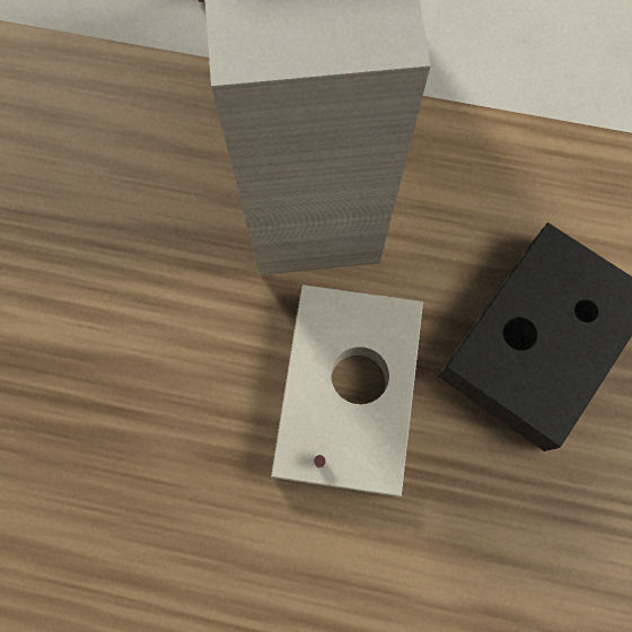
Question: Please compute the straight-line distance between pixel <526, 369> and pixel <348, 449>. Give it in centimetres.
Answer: 8.1

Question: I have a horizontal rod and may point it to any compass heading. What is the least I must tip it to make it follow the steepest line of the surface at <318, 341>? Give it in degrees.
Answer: 0

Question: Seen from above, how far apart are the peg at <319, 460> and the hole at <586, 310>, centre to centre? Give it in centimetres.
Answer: 13.0

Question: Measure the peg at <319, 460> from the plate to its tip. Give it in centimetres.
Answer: 0.8

